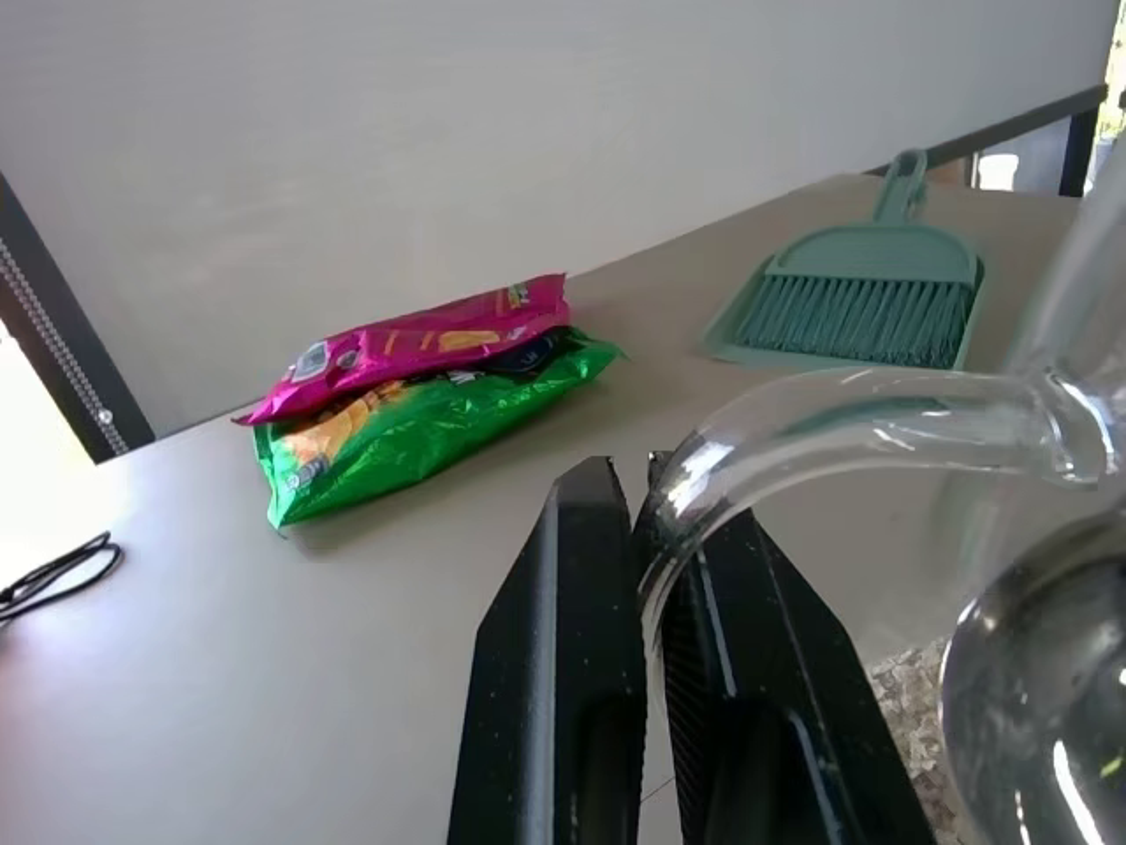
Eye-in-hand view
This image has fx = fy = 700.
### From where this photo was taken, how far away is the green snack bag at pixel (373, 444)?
Approximately 34.6 cm.

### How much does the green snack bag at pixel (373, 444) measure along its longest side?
That's around 19.4 cm.

